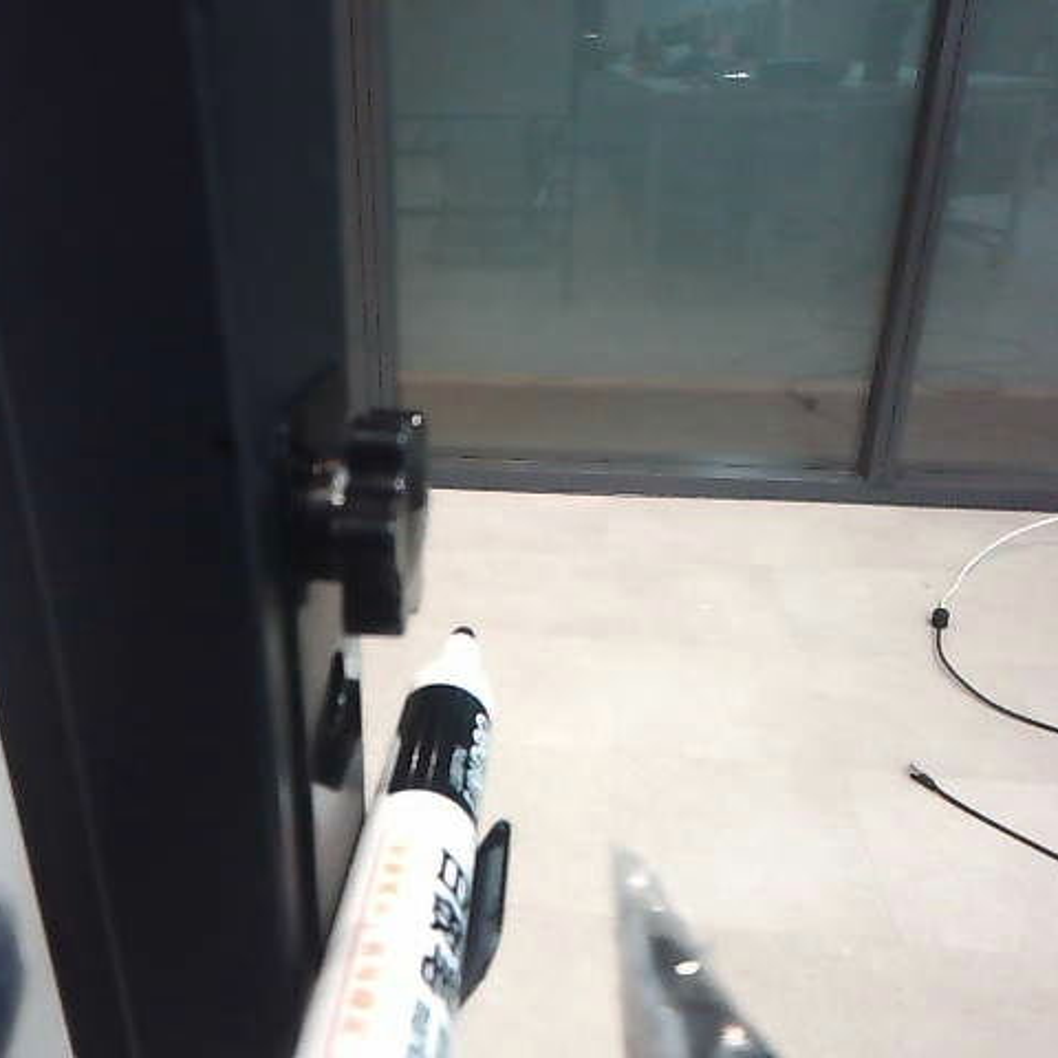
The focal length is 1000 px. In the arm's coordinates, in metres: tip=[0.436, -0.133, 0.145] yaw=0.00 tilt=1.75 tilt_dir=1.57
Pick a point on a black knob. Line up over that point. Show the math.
Black knob: at (364, 497)
Going straight down, the gripper lands at: (315, 915)
Gap right in the image ≈ 0.005 m
Gap up in the image ≈ 0.011 m
Image right, in the arm's axes = (cos(yaw), sin(yaw)) = (cos(0.00), sin(0.00)) = (1.000, 0.000)
Image up, in the arm's axes = (-sin(yaw), cos(yaw)) = (0.000, 1.000)
Move = gap right · image right + gap up · image up = 0.005 · (1.000, 0.000) + 0.011 · (0.000, 1.000) = (0.005, 0.011) m
Target = tip + move = (0.436, -0.133) + (0.005, 0.011) = (0.441, -0.122) m
Length of the move = √(0.005² + 0.011²) = 0.012 m
Already lined up (within 0.02 m)? 0.012 < 0.02, so yes
